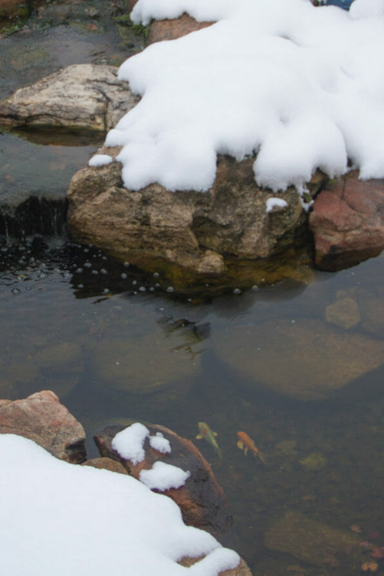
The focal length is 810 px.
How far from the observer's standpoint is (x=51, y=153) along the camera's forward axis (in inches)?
176

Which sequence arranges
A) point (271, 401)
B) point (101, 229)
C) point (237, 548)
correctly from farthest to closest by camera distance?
point (101, 229) → point (271, 401) → point (237, 548)

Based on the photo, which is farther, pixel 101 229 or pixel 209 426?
pixel 101 229

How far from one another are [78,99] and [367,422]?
2466mm

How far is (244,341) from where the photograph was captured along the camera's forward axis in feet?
11.9

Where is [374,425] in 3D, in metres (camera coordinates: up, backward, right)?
(-0.52, -3.31, 0.71)

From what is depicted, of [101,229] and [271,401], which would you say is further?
[101,229]

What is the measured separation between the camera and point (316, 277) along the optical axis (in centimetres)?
399

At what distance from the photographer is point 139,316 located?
375cm

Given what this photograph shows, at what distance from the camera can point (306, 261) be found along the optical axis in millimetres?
4059

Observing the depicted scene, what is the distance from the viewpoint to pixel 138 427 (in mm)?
3005

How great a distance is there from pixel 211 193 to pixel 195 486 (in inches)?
61.7

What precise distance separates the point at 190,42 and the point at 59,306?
1820 millimetres

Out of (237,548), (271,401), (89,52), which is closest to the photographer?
(237,548)

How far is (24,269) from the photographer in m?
3.98

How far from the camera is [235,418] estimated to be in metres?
3.34

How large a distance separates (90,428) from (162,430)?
13.7 inches

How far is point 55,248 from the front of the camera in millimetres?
4109

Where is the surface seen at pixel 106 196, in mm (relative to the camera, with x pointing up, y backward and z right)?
(459, -4020, -426)

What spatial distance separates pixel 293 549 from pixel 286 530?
7cm

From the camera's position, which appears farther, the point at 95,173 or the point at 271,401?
the point at 95,173

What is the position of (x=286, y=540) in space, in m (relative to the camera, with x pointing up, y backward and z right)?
(-0.84, -2.91, 0.32)

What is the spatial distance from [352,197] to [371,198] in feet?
0.31
